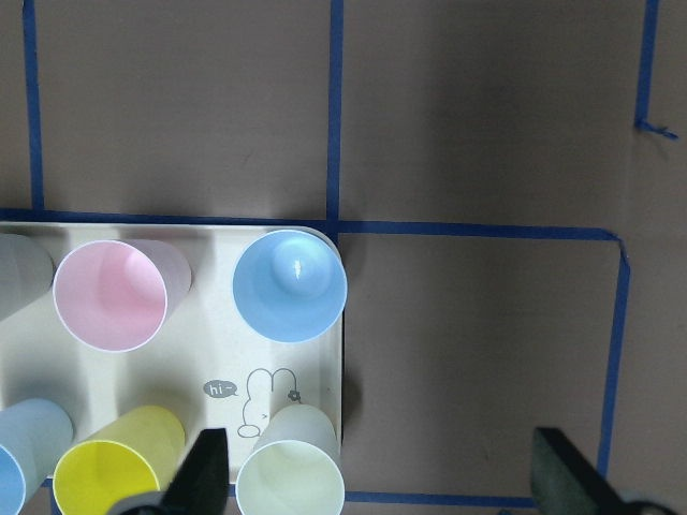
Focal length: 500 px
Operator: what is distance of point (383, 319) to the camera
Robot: It's roughly 41.5 centimeters from the lens.
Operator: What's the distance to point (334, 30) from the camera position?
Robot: Roughly 38.1 centimeters from the viewpoint.
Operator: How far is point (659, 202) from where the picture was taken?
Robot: It's 39.7 centimeters away.
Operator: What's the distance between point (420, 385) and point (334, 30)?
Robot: Around 29.5 centimeters.
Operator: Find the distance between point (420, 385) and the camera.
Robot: I'd say 42.3 centimeters.
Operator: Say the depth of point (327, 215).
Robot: Depth: 40.3 centimeters.
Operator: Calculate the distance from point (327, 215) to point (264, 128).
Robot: roughly 8.4 centimeters
